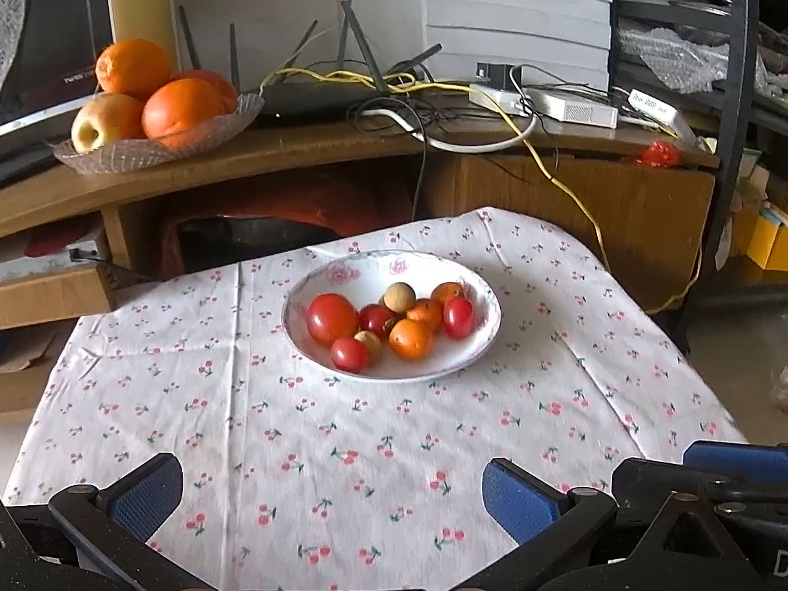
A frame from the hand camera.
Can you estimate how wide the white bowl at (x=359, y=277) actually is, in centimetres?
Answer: 18.2
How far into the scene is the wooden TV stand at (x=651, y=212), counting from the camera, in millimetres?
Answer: 537
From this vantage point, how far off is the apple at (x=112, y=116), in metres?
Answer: 0.394
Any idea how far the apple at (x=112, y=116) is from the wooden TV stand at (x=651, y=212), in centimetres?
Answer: 69.7
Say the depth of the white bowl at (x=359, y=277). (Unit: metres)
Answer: 0.454
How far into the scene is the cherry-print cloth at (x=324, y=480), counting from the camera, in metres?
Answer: 0.303
